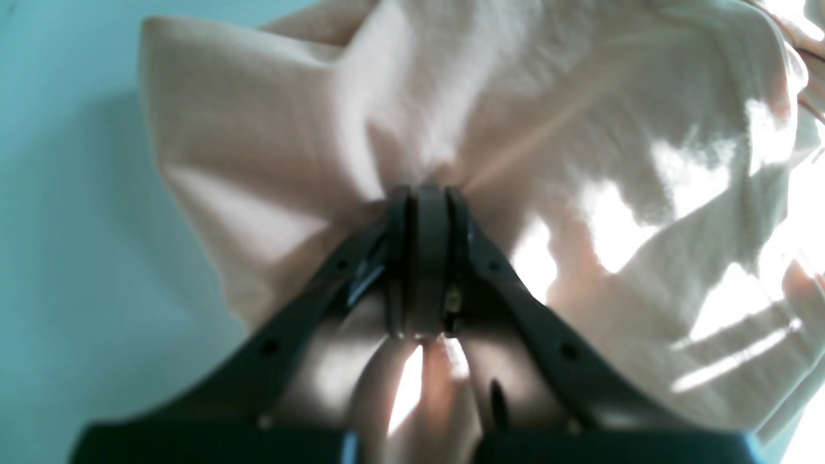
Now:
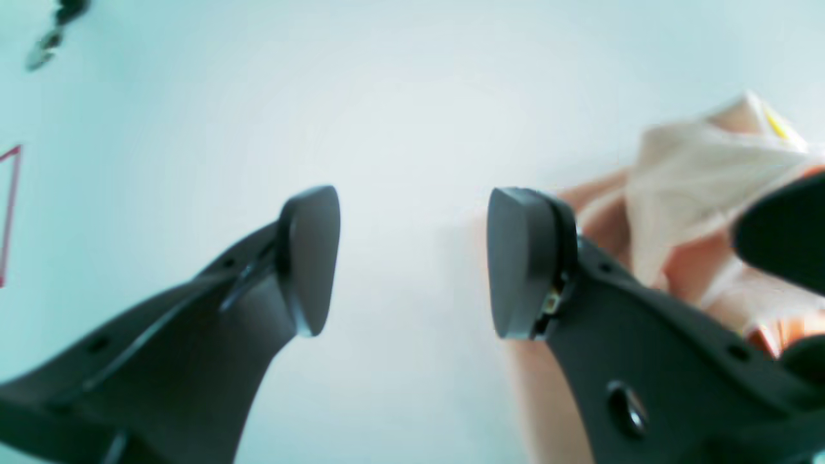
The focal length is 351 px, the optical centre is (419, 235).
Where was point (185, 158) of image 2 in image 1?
out of view
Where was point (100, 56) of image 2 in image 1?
out of view
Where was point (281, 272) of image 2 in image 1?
on the gripper
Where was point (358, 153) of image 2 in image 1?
out of view
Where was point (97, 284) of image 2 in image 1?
out of view
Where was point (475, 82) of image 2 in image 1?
out of view
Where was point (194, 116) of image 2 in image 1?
out of view
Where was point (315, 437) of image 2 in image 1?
out of view
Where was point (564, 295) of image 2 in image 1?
on the gripper
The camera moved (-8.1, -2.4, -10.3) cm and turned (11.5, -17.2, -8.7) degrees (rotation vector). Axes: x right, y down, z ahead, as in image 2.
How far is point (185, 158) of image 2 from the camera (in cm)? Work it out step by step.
Same point in image 1: out of view, so can't triangulate
Depth by eye: about 28.9 cm
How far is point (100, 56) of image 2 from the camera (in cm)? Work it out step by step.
Same point in image 1: out of view, so can't triangulate
Depth by eye: about 34.0 cm
